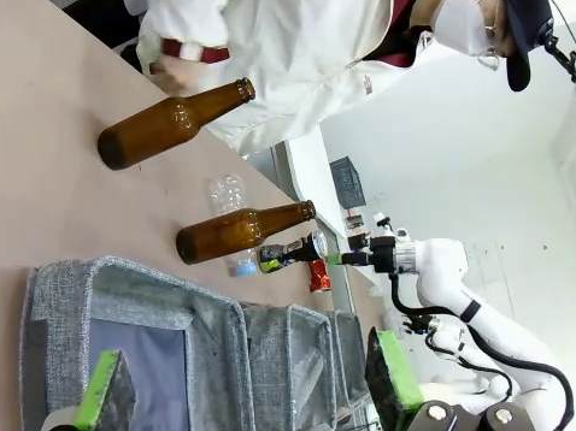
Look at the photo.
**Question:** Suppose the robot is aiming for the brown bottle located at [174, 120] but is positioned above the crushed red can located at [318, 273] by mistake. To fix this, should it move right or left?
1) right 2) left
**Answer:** 2

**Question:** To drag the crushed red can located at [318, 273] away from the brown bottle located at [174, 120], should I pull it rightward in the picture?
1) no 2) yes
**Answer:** 2

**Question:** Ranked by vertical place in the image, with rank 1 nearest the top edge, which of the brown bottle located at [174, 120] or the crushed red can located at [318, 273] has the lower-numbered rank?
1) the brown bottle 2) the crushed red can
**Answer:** 1

